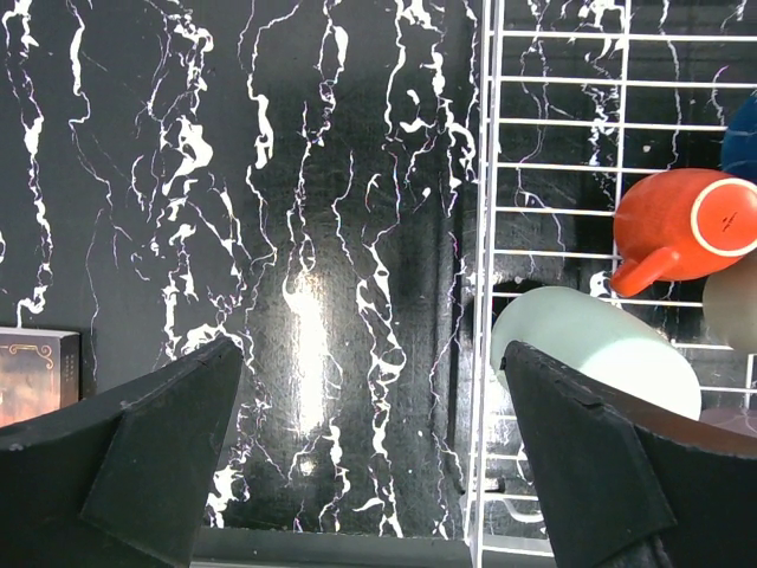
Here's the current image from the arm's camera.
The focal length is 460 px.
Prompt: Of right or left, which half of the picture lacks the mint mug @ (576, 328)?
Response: left

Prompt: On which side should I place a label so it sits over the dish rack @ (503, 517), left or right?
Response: right

